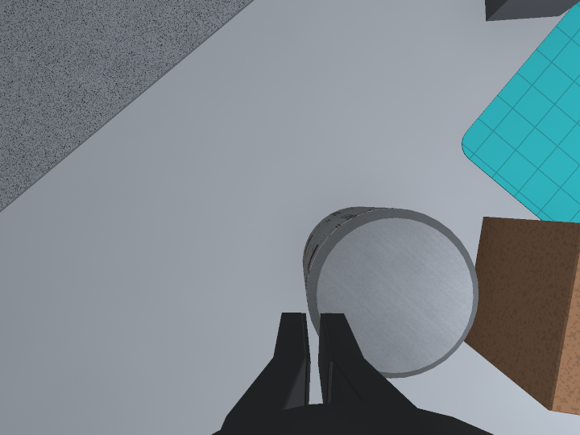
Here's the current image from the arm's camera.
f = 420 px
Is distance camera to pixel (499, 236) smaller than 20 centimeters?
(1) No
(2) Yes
1
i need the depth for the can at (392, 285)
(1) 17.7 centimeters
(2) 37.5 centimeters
1
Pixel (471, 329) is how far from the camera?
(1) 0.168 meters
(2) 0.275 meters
2
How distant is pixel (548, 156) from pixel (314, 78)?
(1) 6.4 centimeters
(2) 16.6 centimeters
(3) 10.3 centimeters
2
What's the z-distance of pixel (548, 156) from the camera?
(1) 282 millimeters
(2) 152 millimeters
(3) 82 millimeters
1
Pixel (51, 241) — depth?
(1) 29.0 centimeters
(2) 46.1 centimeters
1
